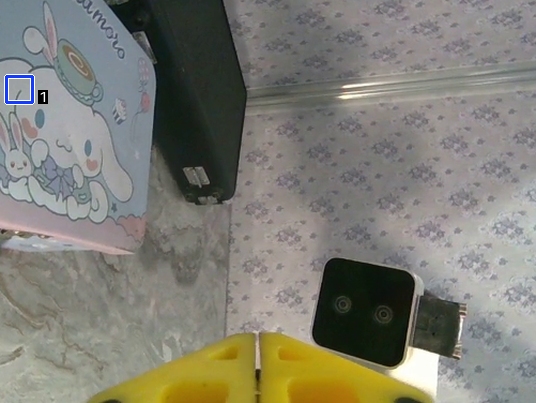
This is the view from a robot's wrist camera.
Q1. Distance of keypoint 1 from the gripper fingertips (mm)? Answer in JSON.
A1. {"value_mm": 137}

